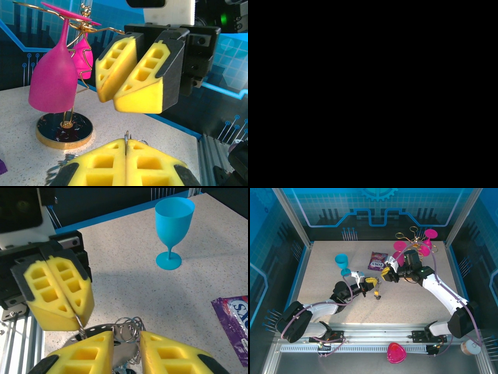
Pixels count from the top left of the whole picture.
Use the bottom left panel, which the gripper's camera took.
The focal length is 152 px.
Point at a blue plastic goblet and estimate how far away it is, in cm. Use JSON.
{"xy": [173, 227], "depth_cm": 31.7}
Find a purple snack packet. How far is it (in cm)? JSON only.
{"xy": [236, 323], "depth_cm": 30.2}
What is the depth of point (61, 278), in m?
0.125
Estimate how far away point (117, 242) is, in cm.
54.2
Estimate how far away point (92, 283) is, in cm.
44.4
